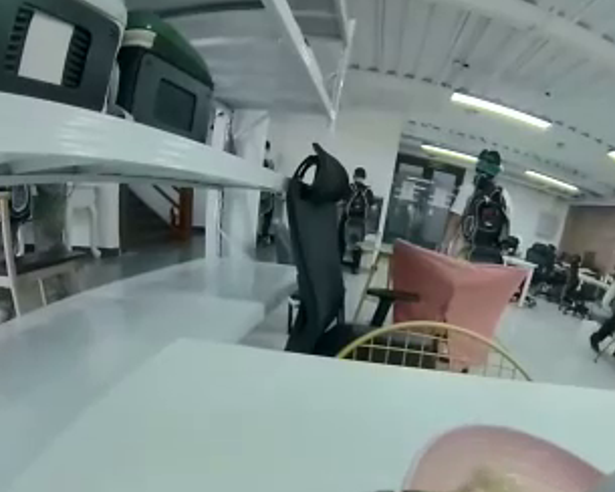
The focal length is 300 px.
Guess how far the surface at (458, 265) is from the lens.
That's 1200 millimetres.
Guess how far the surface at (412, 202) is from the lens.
That's 5029 millimetres.
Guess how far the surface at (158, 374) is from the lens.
That's 325 millimetres.
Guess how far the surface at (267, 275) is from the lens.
That's 1430 millimetres.
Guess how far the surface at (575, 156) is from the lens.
That's 3975 millimetres.
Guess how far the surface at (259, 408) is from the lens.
That's 271 millimetres.
